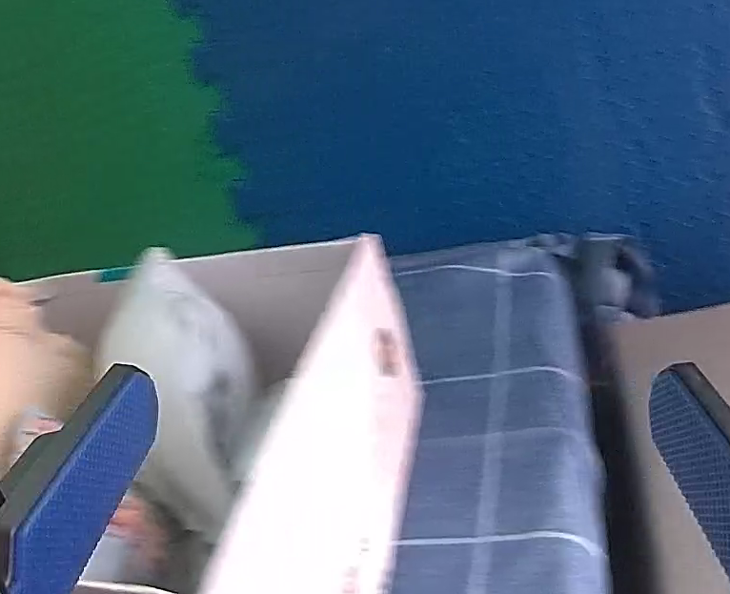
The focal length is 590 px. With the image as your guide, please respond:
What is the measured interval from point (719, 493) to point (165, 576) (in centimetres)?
25.9

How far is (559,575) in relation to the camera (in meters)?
0.230

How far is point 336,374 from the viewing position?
0.802ft

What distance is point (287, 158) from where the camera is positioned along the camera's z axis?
56.9cm

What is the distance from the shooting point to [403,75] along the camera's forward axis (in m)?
0.498

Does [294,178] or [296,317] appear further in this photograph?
[294,178]

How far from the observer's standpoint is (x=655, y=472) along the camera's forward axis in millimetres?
294

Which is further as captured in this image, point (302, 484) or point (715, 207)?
point (715, 207)

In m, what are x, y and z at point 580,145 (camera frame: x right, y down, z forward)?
(0.196, -0.134, 0.494)

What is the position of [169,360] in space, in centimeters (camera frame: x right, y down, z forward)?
(-8.8, 3.1, 25.6)

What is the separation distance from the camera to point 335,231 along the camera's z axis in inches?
23.49

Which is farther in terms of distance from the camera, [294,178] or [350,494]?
[294,178]

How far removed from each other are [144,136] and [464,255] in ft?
1.193

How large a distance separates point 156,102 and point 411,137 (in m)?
0.273

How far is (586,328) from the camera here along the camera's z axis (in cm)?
44.4

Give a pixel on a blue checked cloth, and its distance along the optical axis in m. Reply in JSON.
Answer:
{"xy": [502, 485], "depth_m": 0.285}

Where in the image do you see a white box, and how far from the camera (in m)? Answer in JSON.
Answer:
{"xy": [332, 455], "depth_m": 0.225}

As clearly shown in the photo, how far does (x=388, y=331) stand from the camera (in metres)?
0.317

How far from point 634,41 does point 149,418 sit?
487 mm
